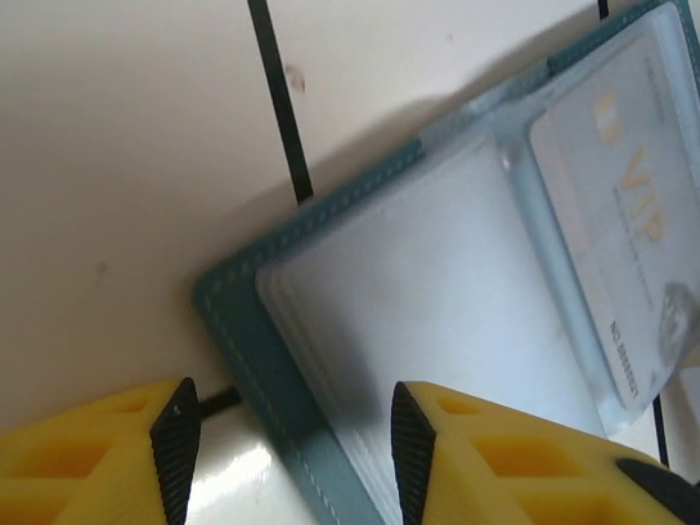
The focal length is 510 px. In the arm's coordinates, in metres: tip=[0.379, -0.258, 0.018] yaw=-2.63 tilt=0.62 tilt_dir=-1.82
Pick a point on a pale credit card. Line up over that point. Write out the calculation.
Pale credit card: at (606, 144)
Spot straight below the gripper: (285, 398)
Error right in the picture ≈ 0.090 m
Error up in the picture ≈ 0.053 m
Picture right, in the arm's axes = (cos(yaw), sin(yaw)) = (cos(-2.63), sin(-2.63)) = (-0.872, -0.490)
Picture up, in the arm's axes = (-sin(yaw), cos(yaw)) = (0.490, -0.872)
Move = error right · picture right + error up · picture up = 0.090 · (-0.872, -0.490) + 0.053 · (0.490, -0.872) = (-0.053, -0.090) m
New position = tip + move = (0.379, -0.258) + (-0.053, -0.090) = (0.326, -0.348) m
Distance to move = √((-0.053)² + (-0.090)²) = 0.104 m
Lined up already (within 0.02 m)? 0.104 ≥ 0.02, so no
